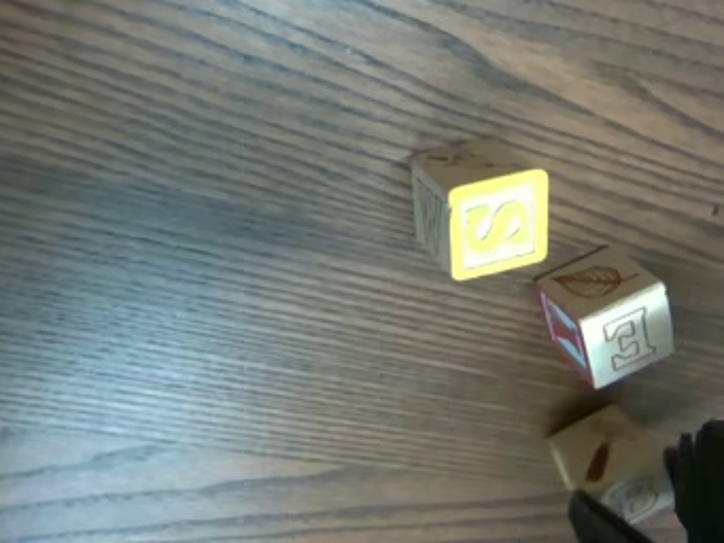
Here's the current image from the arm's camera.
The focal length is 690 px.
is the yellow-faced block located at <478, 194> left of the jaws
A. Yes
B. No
B
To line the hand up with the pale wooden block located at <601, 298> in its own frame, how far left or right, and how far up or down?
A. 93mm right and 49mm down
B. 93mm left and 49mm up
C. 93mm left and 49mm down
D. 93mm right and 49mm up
A
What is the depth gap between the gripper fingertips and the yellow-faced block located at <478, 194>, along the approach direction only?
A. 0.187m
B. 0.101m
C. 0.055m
B
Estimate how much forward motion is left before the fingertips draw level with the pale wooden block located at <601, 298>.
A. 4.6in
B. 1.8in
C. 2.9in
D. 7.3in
A
